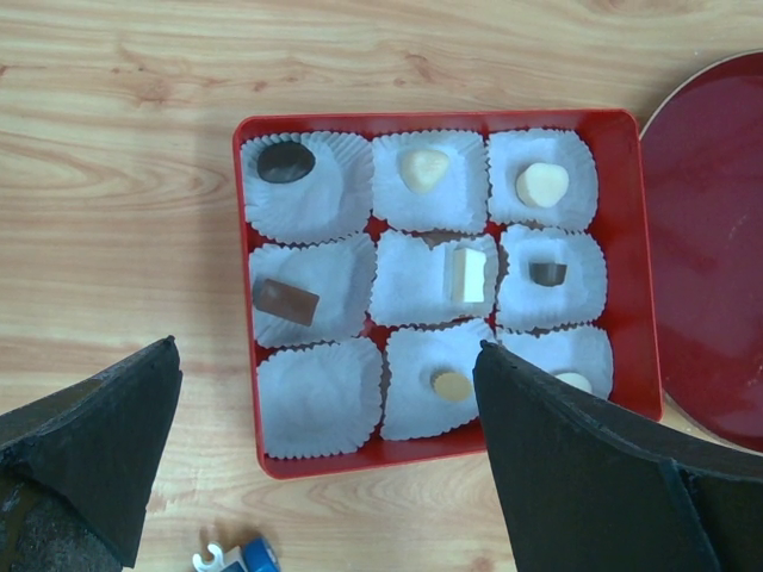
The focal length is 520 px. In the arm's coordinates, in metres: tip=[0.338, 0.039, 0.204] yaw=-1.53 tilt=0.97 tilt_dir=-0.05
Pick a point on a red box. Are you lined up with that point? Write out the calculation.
Red box: pixel (438, 119)
Where the gripper would land if lowered straight down: (288, 338)
Offset right in the picture ≈ 0.091 m
Offset up in the picture ≈ 0.138 m
Picture right, in the arm's axes = (cos(yaw), sin(yaw)) = (cos(-1.53), sin(-1.53)) = (0.041, -0.999)
Picture up, in the arm's axes = (-sin(yaw), cos(yaw)) = (0.999, 0.041)
Move = offset right × picture right + offset up × picture up = 0.091 × (0.041, -0.999) + 0.138 × (0.999, 0.041) = (0.142, -0.085) m
Target = tip + move = (0.338, 0.039) + (0.142, -0.085) = (0.480, -0.046) m
Length of the move = √(0.142² + (-0.085)²) = 0.165 m
Lined up (within 0.02 m)? 0.165 ≥ 0.02, so no
